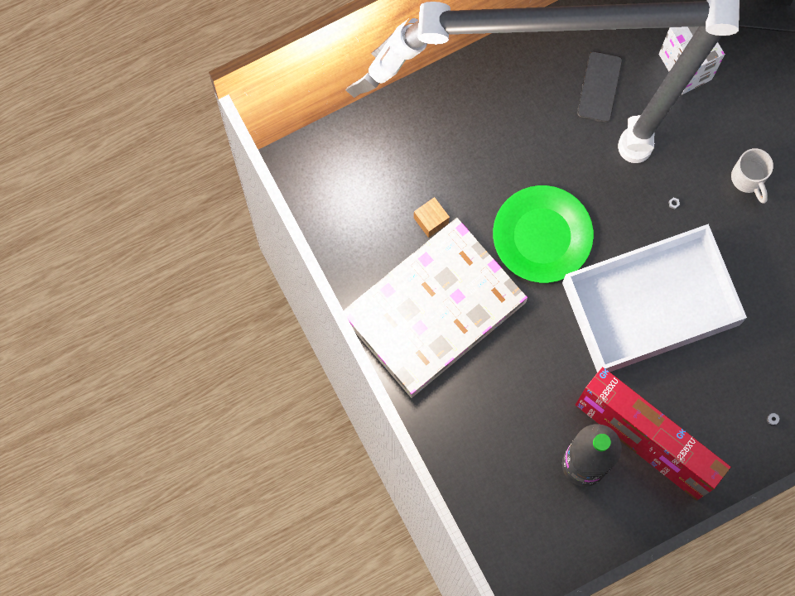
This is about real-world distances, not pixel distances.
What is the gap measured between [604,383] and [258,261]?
1323mm

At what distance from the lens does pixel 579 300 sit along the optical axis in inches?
140.84

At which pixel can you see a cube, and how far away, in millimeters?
(431, 217), 3638 millimeters

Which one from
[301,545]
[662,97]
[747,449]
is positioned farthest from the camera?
[301,545]

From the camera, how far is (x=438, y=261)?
142.40 inches

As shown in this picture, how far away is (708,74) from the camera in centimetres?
369.3

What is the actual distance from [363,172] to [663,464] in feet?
2.747

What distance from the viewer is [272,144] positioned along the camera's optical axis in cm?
372.3

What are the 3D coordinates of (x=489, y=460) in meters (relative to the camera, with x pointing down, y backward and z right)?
(0.318, -3.585, 0.179)

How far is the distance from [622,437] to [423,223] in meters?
0.573

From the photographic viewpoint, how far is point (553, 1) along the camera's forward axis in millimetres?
3783

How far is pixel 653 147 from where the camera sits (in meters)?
3.628

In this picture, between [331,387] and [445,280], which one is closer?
[445,280]

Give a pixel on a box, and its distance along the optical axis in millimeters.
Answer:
[434, 307], 3597 millimeters

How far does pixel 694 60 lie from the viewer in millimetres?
3157

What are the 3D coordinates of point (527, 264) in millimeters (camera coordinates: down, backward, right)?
(-67, -3661, 258)

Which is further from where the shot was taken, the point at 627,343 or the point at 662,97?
the point at 627,343

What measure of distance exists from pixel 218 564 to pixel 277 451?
29.9 centimetres

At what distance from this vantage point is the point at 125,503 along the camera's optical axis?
436.2 cm
